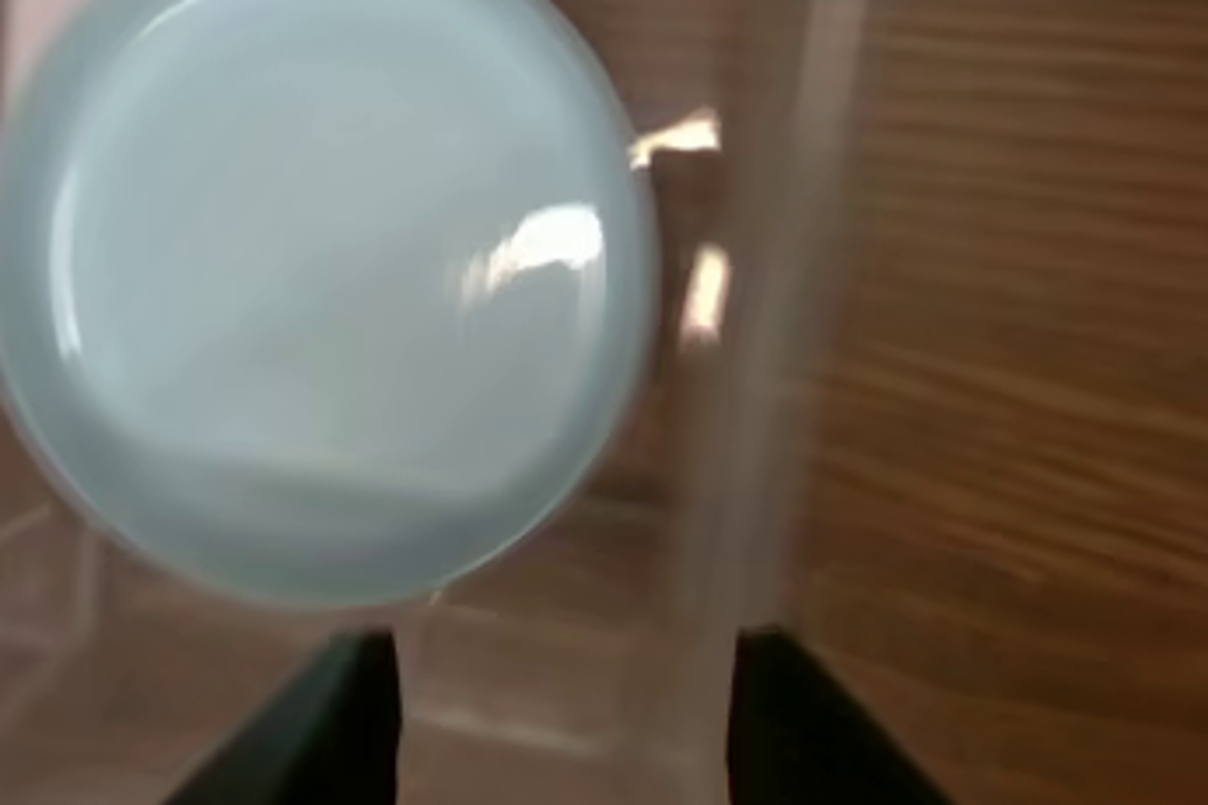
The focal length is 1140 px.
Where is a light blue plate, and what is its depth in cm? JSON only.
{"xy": [316, 225], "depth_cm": 31.8}
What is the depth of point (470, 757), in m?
0.336
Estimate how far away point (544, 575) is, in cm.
33.0
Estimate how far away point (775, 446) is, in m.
0.318
